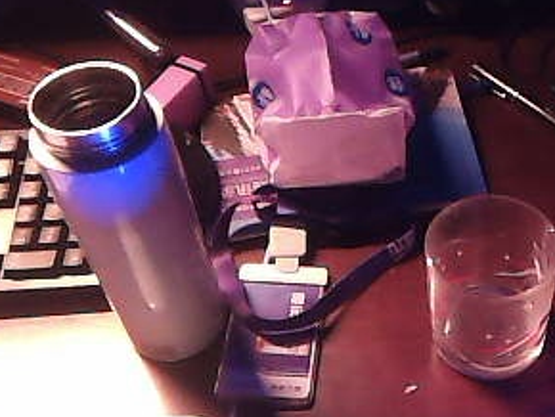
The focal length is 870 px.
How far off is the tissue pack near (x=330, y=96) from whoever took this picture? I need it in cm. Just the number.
59.0
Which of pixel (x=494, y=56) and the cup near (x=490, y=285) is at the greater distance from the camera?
pixel (x=494, y=56)
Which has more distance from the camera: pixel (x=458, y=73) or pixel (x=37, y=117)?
pixel (x=458, y=73)
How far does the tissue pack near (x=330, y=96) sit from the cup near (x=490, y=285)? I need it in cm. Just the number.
17.1
